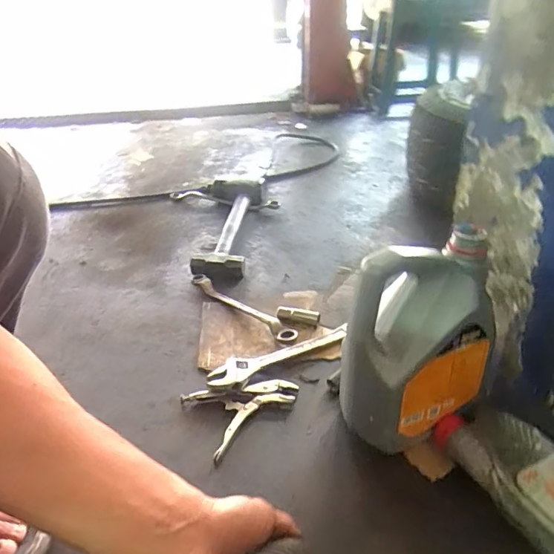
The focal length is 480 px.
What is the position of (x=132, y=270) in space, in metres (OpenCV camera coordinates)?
(-0.327, -0.014, 1.081)

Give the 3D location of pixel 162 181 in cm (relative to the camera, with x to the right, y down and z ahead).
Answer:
(-38.9, -32.4, 162.2)

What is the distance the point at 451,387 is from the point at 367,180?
0.929 m

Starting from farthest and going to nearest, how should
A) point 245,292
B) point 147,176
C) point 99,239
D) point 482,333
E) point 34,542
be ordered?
point 147,176
point 99,239
point 245,292
point 482,333
point 34,542

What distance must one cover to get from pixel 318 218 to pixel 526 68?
770mm

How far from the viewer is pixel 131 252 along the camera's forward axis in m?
1.162

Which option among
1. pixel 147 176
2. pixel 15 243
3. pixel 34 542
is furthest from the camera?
pixel 147 176

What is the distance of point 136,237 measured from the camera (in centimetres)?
126.5

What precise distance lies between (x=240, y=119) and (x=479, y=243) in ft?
5.471

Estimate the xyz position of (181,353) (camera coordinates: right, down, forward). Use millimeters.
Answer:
(-168, 134, 842)

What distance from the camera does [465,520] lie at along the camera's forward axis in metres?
0.550

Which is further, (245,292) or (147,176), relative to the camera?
(147,176)

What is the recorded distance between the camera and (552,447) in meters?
0.575

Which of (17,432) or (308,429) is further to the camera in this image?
(308,429)

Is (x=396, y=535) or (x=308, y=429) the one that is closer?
(x=396, y=535)

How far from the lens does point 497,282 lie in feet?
2.162

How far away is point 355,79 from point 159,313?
1.862m

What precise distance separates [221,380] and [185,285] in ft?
1.074

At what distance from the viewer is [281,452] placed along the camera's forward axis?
0.652m

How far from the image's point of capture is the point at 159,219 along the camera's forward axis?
1326 mm

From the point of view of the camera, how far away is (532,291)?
58.6cm

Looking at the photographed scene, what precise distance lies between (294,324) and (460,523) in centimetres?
43.5

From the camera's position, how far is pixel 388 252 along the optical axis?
0.548m
